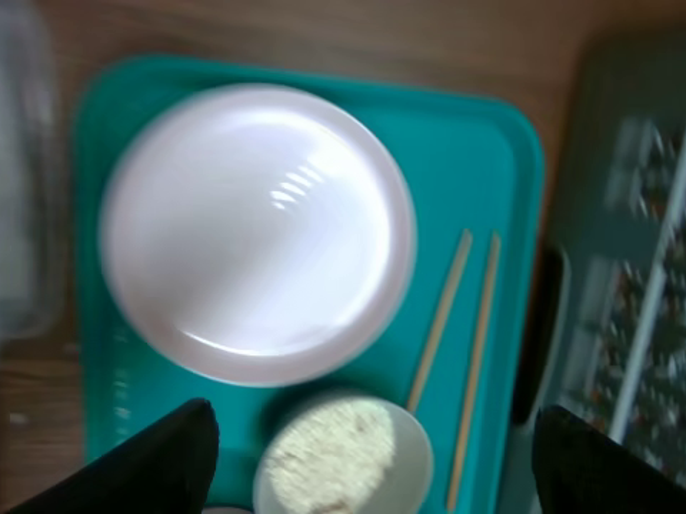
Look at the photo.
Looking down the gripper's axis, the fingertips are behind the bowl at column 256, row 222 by 212 mm.
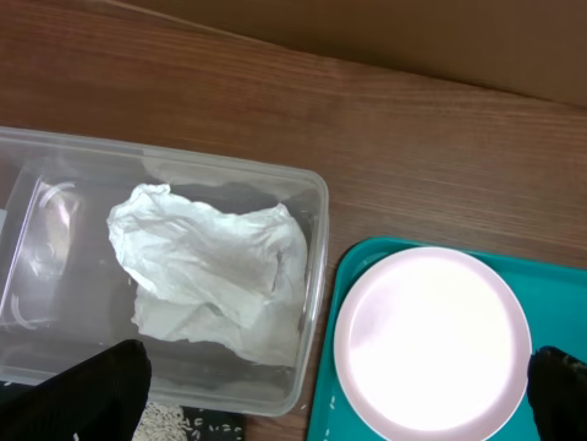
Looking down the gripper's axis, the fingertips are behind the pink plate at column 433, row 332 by 236 mm.
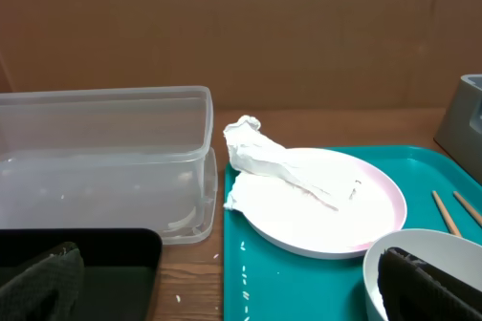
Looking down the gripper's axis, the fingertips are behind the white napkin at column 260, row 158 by 266 mm.
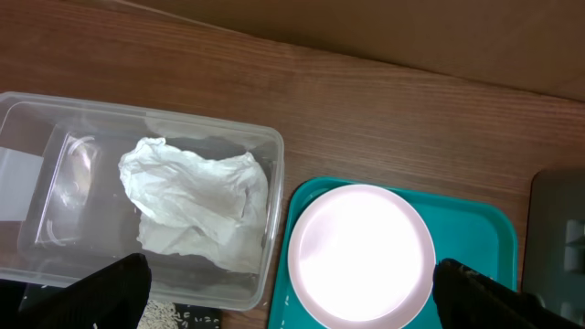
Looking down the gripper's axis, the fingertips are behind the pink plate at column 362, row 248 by 236 mm.
